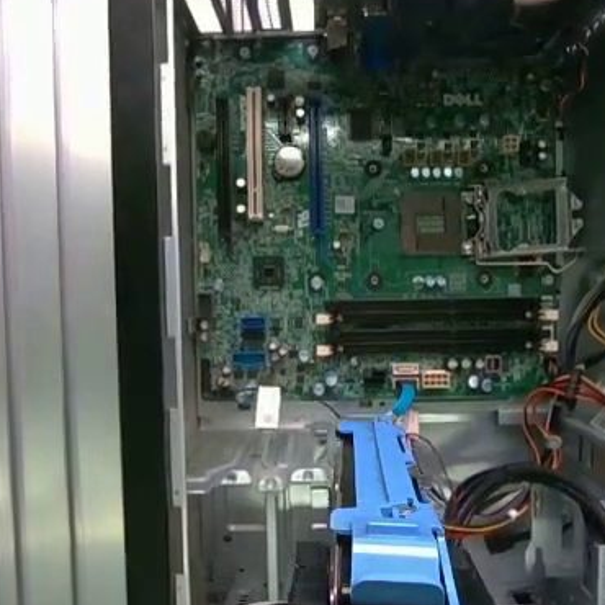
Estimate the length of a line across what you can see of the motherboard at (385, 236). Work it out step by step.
Actual size: about 21.5 cm
Edges: (383, 74), (387, 394)
Size in the image = sqrt((387 - 383)^2 + (394 - 74)^2) = 320 px
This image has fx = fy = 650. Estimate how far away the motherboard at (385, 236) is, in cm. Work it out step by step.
Distance = focal length * actual size / size in the image = 650 * 21.5 / 320 = 43.7 cm
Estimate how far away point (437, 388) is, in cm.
43.3
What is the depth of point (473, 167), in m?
0.435
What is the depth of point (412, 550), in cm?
13.1
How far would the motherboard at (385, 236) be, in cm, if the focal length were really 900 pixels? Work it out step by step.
Distance = focal length * actual size / size in the image = 900 * 21.5 / 320 = 60.5 cm
